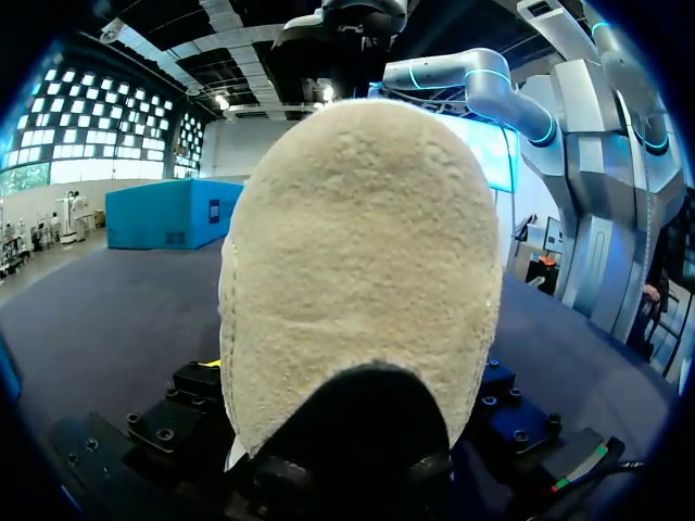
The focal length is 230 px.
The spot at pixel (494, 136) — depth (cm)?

Approximately 155.3 cm.

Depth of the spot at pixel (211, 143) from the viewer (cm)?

About 526.0 cm from the camera.

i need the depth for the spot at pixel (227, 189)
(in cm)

Depth: 51.9 cm.

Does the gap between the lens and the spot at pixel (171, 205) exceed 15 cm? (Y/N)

Y.

